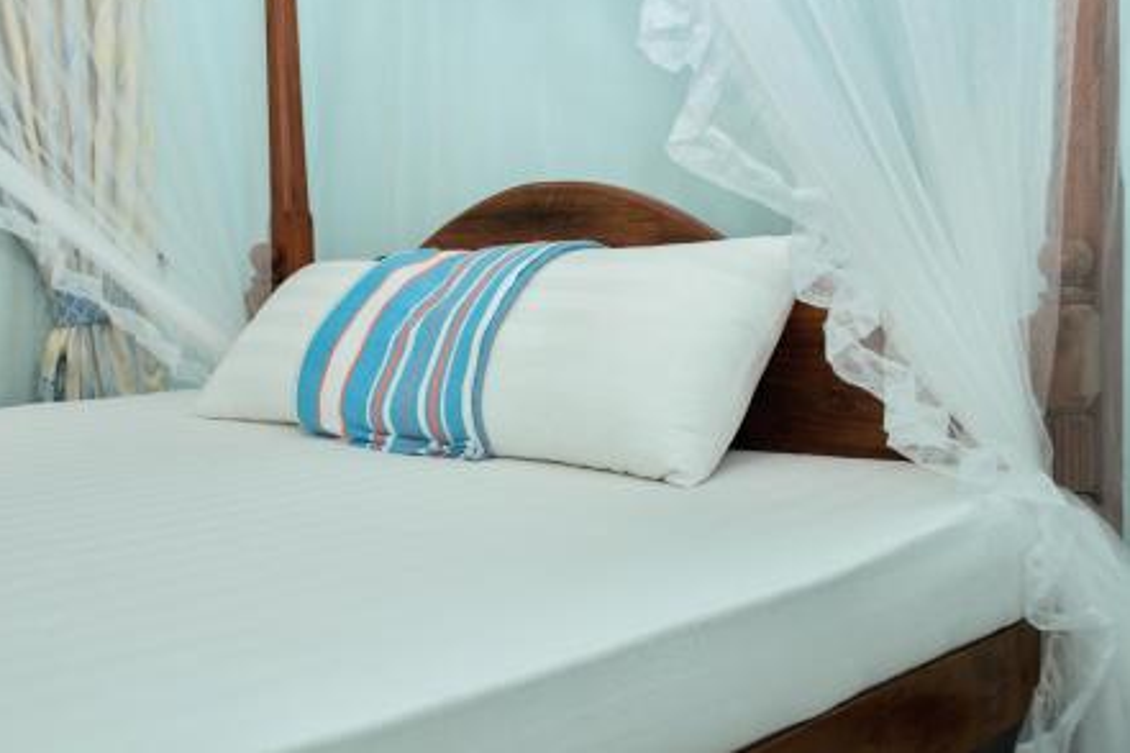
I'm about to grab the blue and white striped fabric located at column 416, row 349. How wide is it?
0.33 meters
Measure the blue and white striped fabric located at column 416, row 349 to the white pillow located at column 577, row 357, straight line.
0.28 meters
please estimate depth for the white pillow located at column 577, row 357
2.90 meters
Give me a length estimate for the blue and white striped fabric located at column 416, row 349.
0.50 meters
